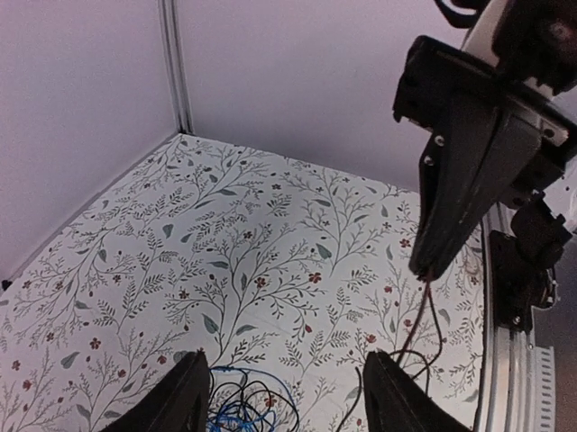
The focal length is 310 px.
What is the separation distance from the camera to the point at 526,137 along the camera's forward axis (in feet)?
0.330

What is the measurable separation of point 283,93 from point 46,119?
0.466 meters

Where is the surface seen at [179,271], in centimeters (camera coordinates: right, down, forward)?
(-15.1, 8.5, 41.8)

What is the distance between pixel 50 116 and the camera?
409 millimetres

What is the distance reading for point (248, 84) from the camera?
2.058ft

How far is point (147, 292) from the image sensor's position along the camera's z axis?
0.388m

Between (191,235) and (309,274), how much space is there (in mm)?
196

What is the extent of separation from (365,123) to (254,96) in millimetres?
248

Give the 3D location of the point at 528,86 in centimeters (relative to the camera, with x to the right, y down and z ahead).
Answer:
(10.8, -5.6, 9.9)

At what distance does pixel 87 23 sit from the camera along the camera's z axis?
1.330ft

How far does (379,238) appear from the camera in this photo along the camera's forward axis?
0.472 m

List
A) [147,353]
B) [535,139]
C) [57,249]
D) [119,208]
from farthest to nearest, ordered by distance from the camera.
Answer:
[119,208] > [57,249] > [147,353] > [535,139]

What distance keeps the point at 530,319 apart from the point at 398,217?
0.283 m

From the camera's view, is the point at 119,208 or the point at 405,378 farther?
the point at 119,208

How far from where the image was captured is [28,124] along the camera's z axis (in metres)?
0.372

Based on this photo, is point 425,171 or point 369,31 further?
point 369,31

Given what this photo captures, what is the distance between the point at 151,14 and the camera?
1.748 ft

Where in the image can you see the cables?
(242, 409)
